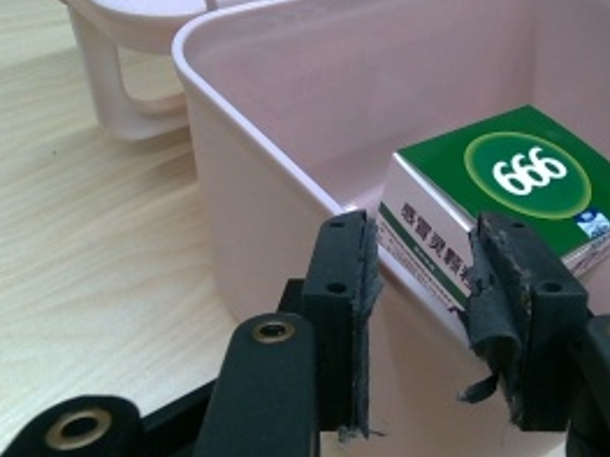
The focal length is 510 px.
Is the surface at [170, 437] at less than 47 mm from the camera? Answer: no
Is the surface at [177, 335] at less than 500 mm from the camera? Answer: yes
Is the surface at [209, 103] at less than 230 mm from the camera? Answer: yes
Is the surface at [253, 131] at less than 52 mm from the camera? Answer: no
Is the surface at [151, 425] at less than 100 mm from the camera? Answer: yes
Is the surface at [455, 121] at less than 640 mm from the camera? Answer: yes
